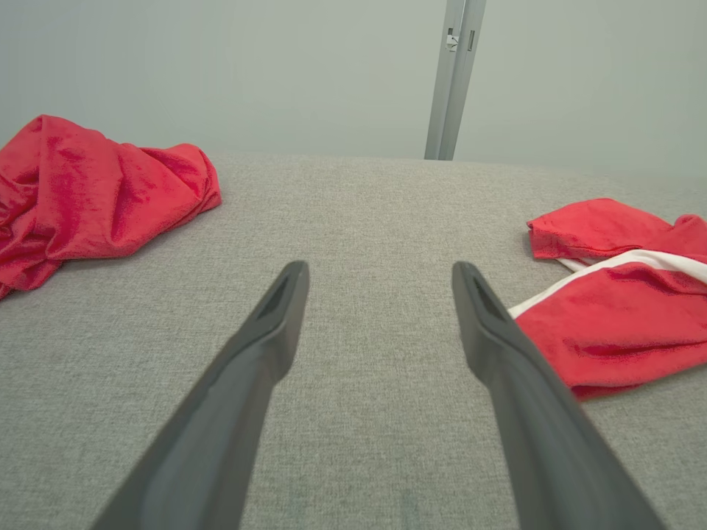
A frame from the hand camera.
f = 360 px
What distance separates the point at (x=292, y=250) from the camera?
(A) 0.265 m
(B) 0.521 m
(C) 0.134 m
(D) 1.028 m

(A)

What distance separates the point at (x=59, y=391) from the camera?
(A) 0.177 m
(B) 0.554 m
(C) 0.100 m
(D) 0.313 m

(A)

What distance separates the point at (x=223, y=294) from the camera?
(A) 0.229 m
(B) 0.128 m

(A)

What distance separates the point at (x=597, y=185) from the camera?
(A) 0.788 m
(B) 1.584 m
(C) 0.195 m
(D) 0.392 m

(D)

